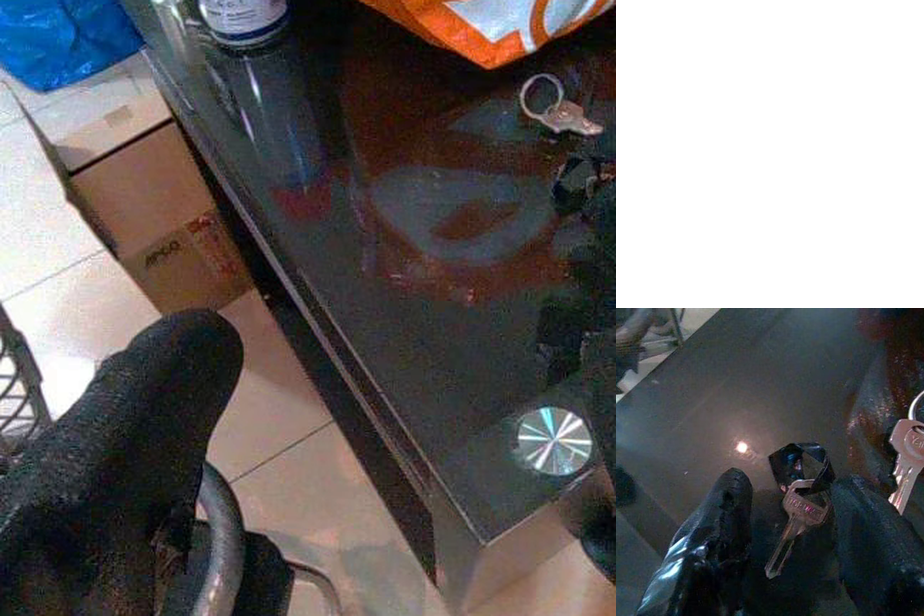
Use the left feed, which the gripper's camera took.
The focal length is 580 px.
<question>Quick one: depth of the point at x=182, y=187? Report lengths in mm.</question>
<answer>847 millimeters</answer>
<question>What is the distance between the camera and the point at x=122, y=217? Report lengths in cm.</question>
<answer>81.9 centimeters</answer>
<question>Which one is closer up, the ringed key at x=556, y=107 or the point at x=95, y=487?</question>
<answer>the point at x=95, y=487</answer>
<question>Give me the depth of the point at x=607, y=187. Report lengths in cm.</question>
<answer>26.1 centimeters</answer>
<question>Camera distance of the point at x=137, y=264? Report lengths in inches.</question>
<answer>33.5 inches</answer>
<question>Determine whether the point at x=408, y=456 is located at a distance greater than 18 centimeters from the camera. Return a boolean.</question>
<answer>true</answer>
